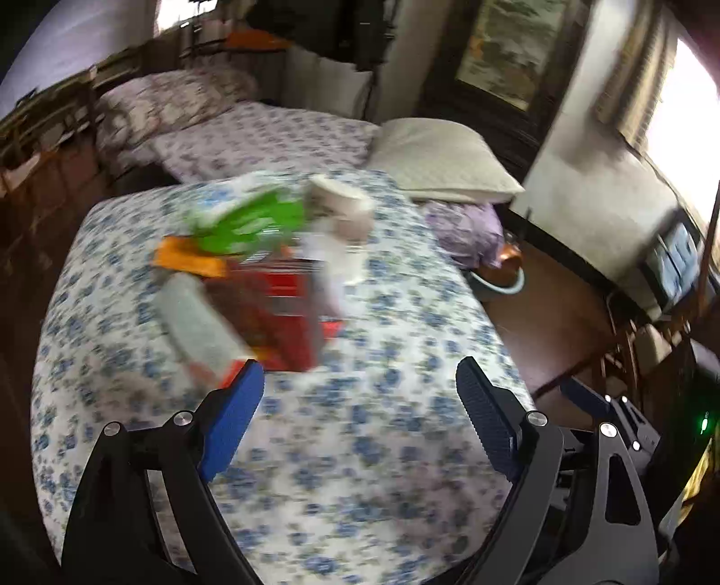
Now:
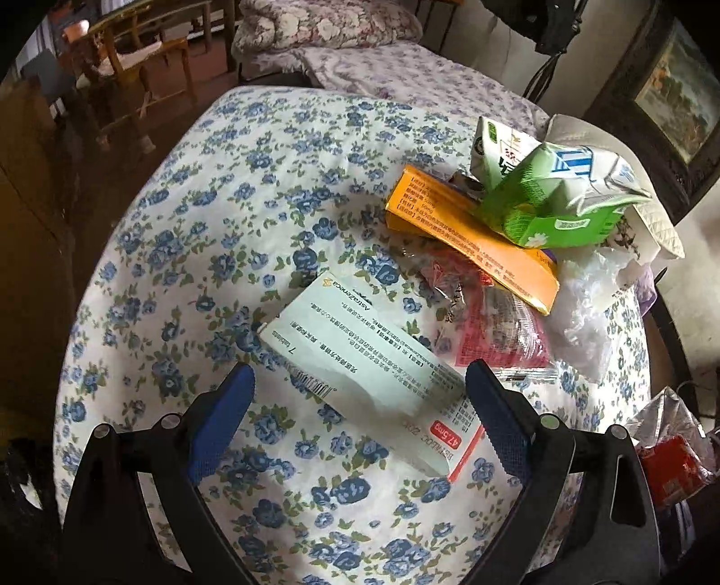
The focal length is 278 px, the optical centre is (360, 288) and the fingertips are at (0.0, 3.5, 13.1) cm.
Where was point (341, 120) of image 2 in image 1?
[156, 214]
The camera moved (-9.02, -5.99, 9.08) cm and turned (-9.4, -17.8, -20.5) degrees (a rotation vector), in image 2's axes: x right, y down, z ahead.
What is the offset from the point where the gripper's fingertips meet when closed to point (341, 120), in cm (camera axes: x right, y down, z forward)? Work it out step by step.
Same point in image 1: (156, 214)
Lens distortion: too large to triangulate
Depth by eye: about 21.2 cm
Right of the camera: about -1.6 cm
Down from the camera: about -14.8 cm
Offset = (right, down, depth) - fingertips = (-1.6, -14.8, 21.2) - (0.0, 3.5, 13.1) = (-1.6, -18.3, 8.1) cm
Is that point where the fingertips would close? no
